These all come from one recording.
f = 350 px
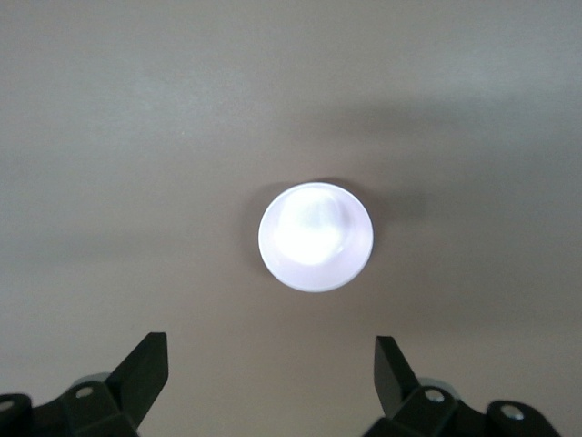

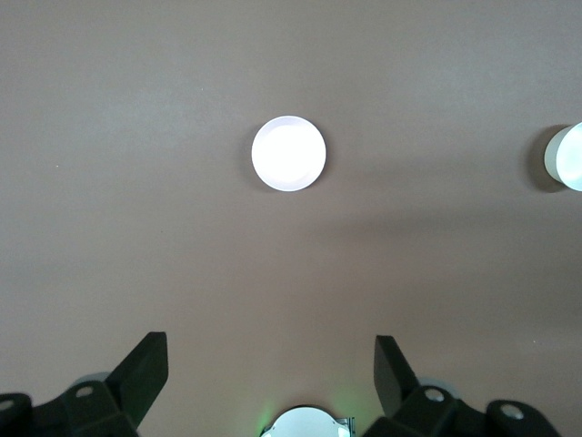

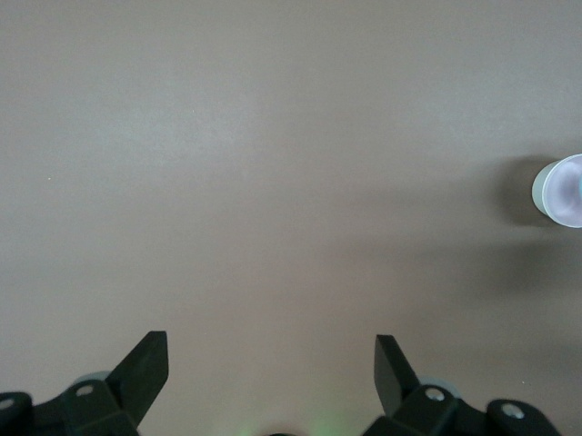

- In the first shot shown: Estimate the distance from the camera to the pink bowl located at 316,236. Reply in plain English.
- Its depth is about 0.393 meters.
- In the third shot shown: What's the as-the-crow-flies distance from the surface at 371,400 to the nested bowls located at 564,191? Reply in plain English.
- Roughly 0.493 meters in a straight line.
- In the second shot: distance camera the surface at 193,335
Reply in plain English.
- Roughly 0.669 meters from the viewpoint.
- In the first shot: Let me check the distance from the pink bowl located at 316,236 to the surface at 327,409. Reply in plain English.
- That's roughly 0.247 meters.
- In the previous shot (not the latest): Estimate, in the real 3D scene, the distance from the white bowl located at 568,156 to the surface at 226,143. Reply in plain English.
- Looks like 0.557 meters.
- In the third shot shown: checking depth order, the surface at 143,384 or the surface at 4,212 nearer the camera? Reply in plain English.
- The surface at 143,384 sits closer.
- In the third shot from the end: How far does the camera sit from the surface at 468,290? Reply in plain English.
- Depth: 0.419 meters.
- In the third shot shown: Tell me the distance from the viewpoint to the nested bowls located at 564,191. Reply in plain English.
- 0.551 meters.
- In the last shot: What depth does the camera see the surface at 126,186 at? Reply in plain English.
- I'd estimate 0.611 meters.
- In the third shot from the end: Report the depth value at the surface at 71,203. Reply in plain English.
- Estimated at 0.391 meters.
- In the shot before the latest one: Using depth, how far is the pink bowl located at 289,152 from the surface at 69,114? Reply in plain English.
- Around 0.368 meters, point to point.
